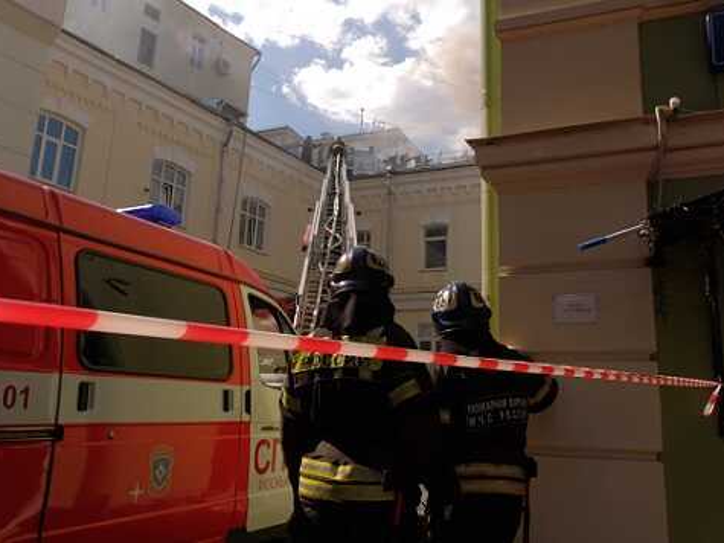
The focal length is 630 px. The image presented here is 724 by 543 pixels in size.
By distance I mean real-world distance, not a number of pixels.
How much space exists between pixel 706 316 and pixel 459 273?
48.1 feet

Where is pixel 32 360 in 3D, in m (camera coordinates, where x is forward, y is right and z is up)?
(3.23, -1.59, -0.43)

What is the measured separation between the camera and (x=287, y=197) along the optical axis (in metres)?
18.3

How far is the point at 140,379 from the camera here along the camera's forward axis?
3808 millimetres

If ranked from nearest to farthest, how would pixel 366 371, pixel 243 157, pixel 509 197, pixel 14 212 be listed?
pixel 366 371 → pixel 14 212 → pixel 509 197 → pixel 243 157

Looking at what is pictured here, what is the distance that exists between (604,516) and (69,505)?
2746mm

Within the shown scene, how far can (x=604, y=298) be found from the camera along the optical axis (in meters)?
3.50

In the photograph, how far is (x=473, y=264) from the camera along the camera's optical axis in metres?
17.8

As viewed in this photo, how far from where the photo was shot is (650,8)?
3.79 m

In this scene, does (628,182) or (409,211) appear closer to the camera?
(628,182)

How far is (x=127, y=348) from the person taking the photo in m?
3.75

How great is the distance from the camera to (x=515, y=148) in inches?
149

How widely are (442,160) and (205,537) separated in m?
17.1

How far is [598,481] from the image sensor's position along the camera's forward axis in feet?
10.9

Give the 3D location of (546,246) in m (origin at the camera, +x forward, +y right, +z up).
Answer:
(3.71, 1.10, 0.15)

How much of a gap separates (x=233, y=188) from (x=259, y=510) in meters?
12.7

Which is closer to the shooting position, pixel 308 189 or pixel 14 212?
pixel 14 212

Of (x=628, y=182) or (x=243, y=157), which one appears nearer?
(x=628, y=182)

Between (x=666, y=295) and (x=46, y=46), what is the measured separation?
12092 mm

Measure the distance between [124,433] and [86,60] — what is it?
1195 centimetres

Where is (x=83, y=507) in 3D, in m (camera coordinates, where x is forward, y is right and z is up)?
(3.35, -1.41, -1.20)

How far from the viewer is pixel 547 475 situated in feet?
11.3

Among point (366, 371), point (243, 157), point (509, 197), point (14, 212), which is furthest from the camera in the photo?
point (243, 157)
